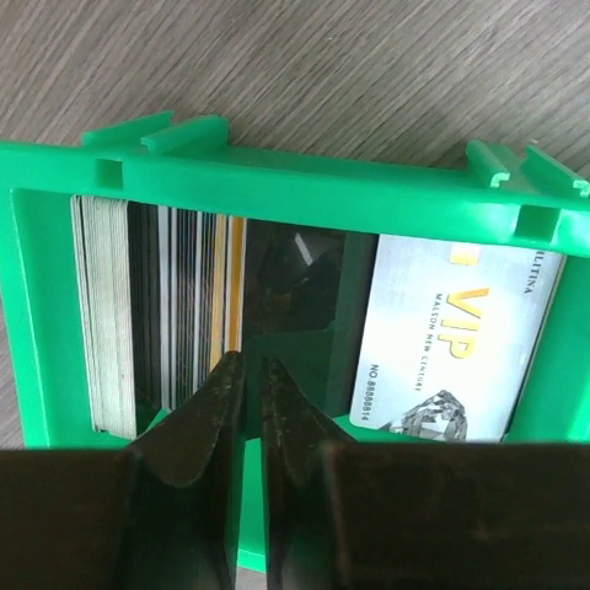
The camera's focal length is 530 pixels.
Q: Is the silver VIP card at (460, 295) inside 3 cm of the manipulator's finger tips? Yes or no?
A: no
Q: The green plastic bin at (514, 202) is on the left or the right of the end effector?
A: right
